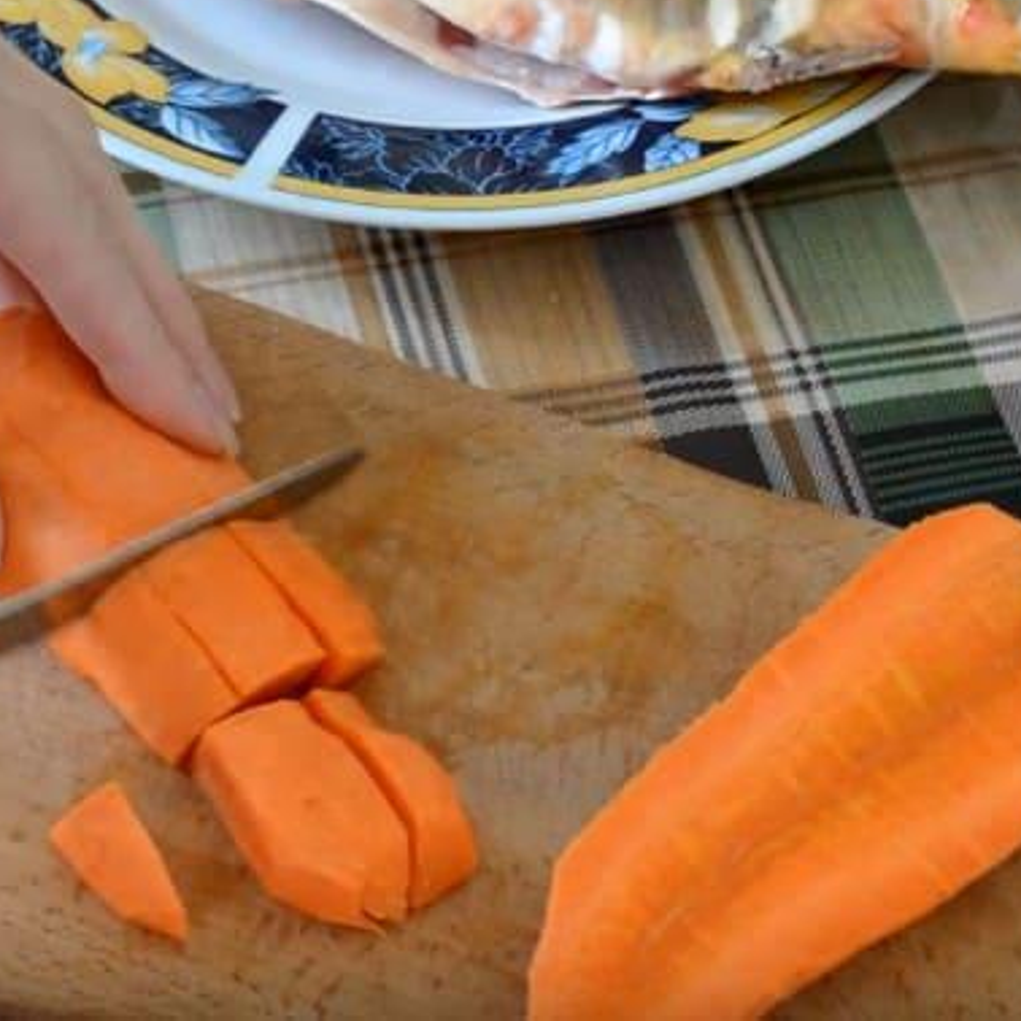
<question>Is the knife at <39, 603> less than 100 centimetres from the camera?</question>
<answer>yes</answer>
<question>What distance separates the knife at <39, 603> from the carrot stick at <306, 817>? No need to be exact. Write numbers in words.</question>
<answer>seven centimetres</answer>
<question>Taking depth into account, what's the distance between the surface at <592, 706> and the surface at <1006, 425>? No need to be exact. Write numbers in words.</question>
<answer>twelve centimetres</answer>
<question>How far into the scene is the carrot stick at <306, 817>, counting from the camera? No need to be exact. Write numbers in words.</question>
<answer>sixty-six centimetres</answer>
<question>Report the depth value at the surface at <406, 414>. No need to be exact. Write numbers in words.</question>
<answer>seventy-four centimetres</answer>
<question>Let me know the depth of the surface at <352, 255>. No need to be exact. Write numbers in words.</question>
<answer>eighty centimetres</answer>
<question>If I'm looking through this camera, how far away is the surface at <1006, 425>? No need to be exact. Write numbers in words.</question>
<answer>seventy-six centimetres</answer>
